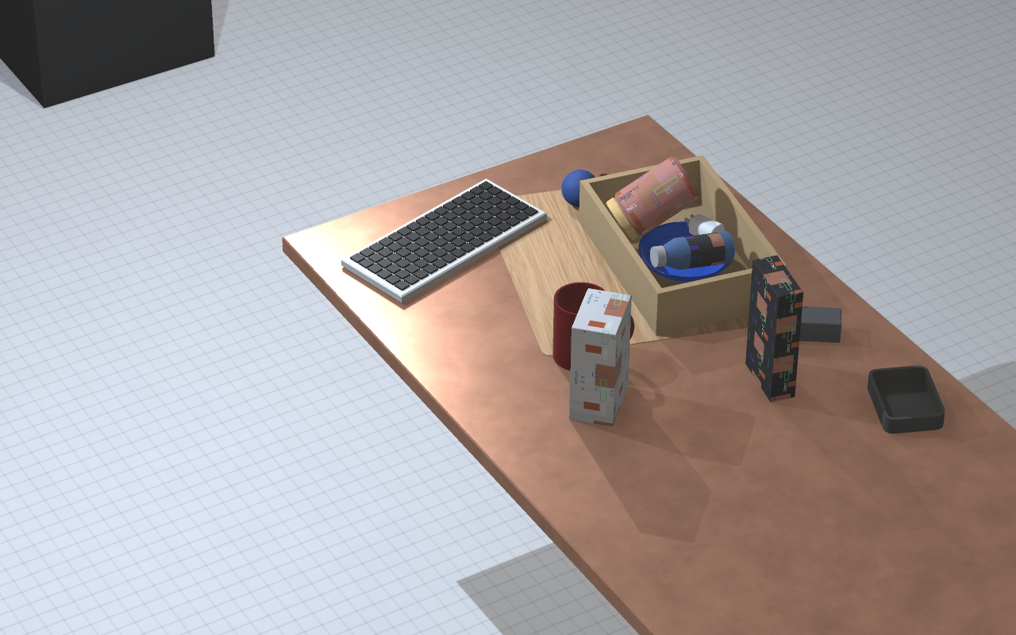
Q1. How long is it, the box at pixel (x=774, y=328)?
A1. Estimated 0.7 feet.

Q2. Please compute the straight-line distance between the tray at pixel (x=906, y=399) and the box at pixel (x=774, y=328).
A2. About 0.7 feet.

